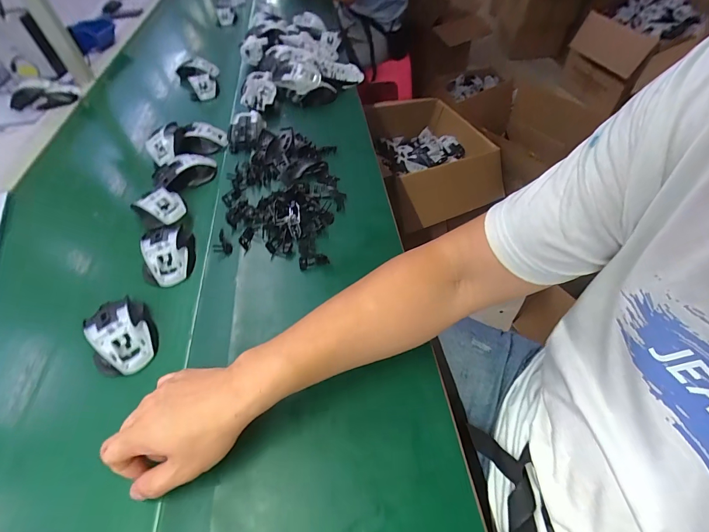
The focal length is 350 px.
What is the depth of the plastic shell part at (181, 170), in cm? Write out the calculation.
Edge pixels: (152, 180), (216, 163)
Real size ≈ 12.4 cm
Size in pixels = √((216 - 152)² + (180 - 163)²) = 66 px
Depth = focal length · real size / size in pixels = 350 · 12.4 / 66 = 65.8 cm
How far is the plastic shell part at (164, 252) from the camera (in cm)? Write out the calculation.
Edge pixels: (168, 226), (168, 288)
Real size ≈ 9.5 cm
Size in pixels = 288 - 226 = 62 px
Depth = focal length · real size / size in pixels = 350 · 9.5 / 62 = 53.6 cm
